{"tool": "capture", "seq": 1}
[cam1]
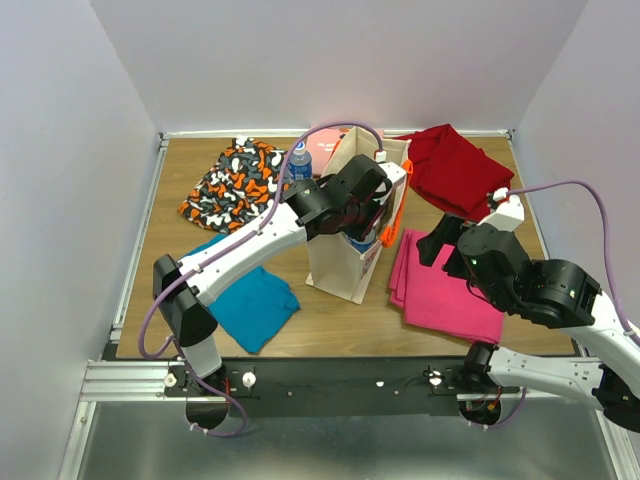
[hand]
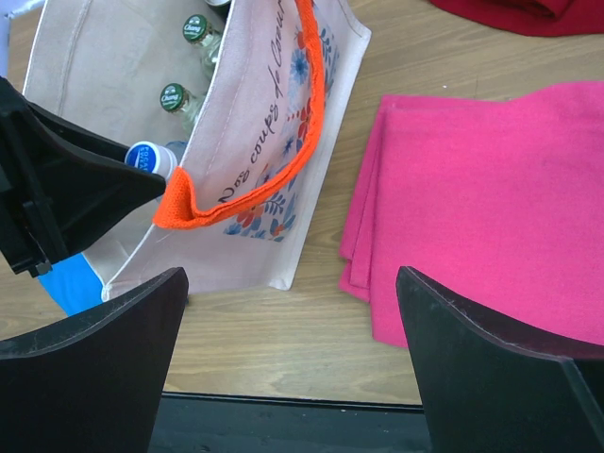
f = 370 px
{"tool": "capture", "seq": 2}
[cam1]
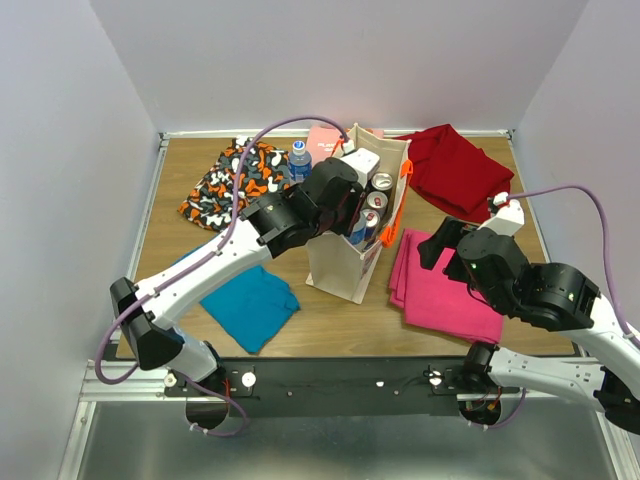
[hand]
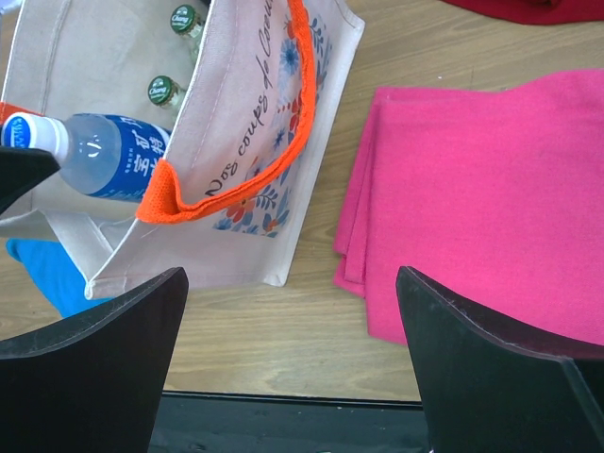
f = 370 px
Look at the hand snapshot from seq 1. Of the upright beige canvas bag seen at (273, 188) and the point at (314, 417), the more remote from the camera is the point at (314, 417).
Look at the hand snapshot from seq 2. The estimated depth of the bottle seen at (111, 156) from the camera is 24.5 cm.
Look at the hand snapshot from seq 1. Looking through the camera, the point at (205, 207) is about 25.5 cm away.
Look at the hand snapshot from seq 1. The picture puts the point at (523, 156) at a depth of 35.9 cm.
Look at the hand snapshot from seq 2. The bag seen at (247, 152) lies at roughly 29.3 cm from the camera.
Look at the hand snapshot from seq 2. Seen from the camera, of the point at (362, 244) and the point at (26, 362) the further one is the point at (362, 244).
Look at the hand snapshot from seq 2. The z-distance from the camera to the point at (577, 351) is 6.3 cm.
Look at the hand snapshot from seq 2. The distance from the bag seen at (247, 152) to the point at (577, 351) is 26.1 cm.
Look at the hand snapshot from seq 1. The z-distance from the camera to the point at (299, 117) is 33.7 cm.
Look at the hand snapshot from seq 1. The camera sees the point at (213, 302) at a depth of 49.7 cm.
